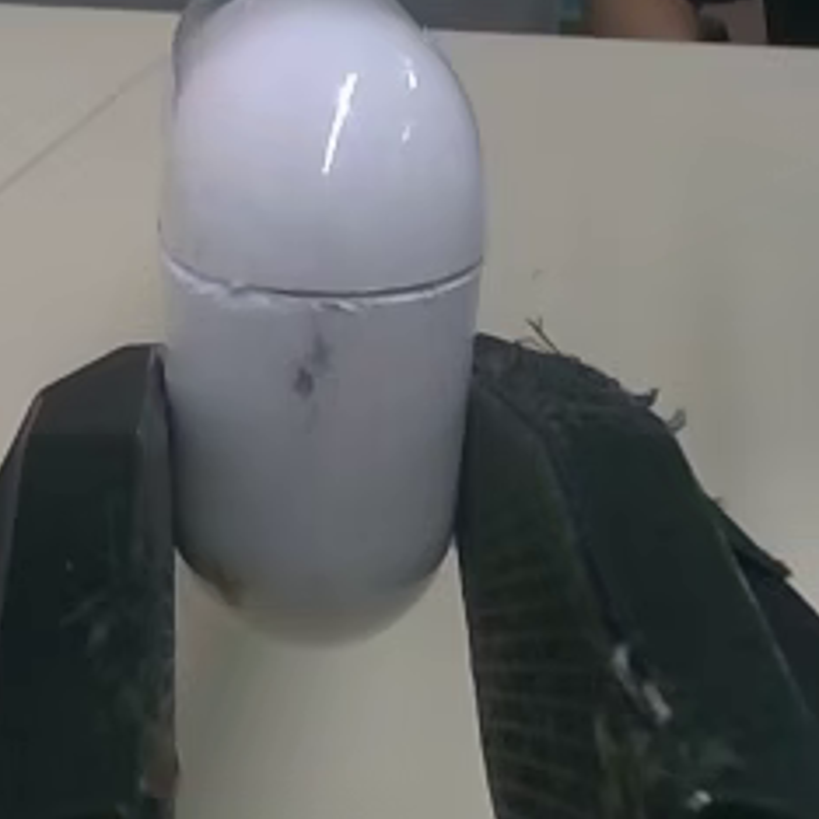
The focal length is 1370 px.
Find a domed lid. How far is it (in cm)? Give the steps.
Position in the image: (320, 141)
Opposite edges: (173, 127), (474, 127)
Size in the image = 474 - 173 = 301 px
True size ~ 1.8 cm
Distance = focal length * true size / size in the image = 1370 * 1.8 / 301 = 8.2 cm
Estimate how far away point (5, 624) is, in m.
0.067
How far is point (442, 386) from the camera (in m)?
0.082
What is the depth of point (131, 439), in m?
0.077
